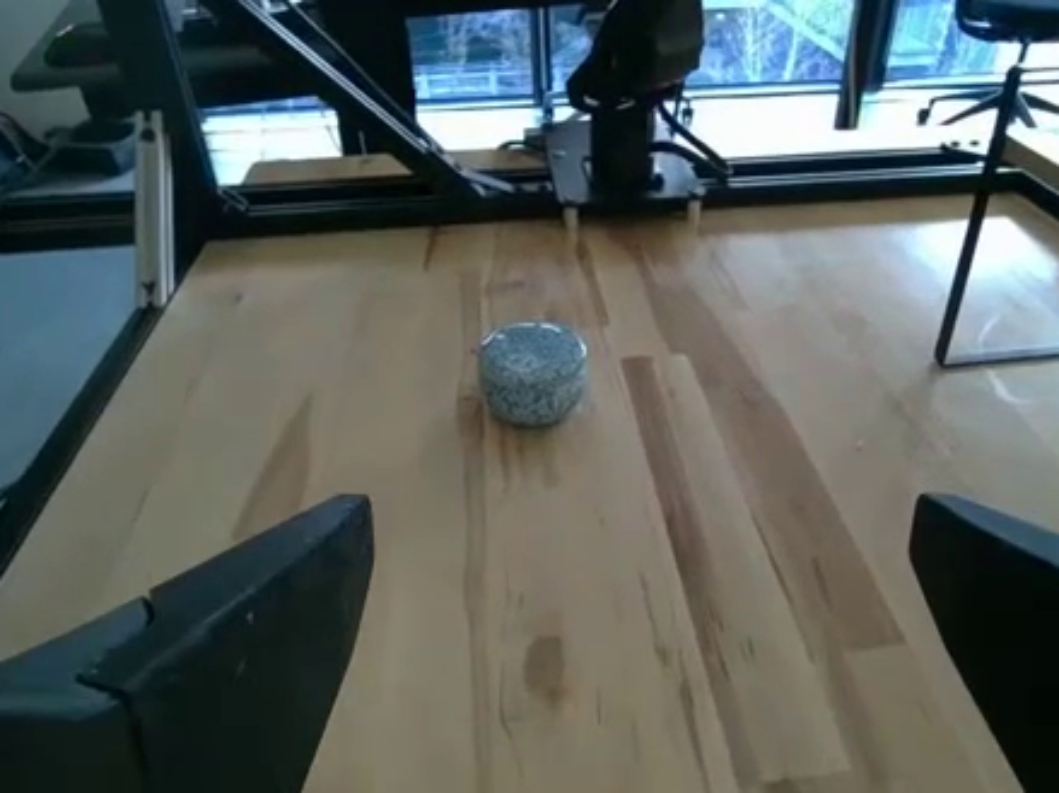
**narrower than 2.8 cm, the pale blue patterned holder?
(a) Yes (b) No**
(b)

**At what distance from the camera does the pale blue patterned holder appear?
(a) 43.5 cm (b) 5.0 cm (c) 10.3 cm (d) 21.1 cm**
(a)

